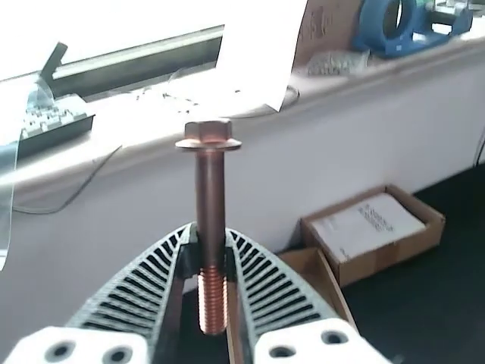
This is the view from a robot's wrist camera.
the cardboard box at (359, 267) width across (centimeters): 13.3
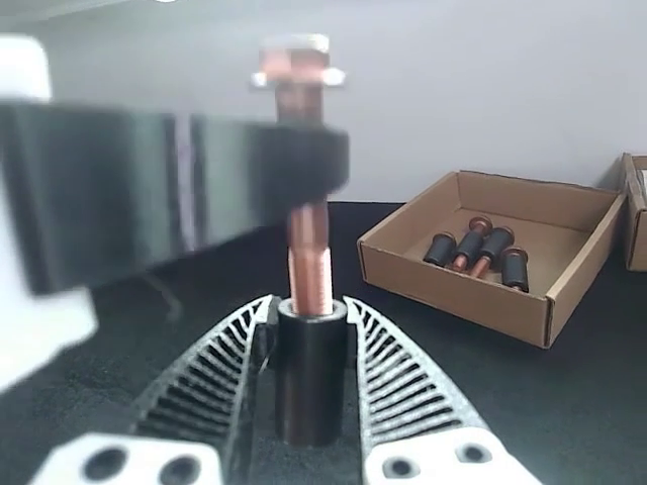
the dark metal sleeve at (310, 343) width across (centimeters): 1.9
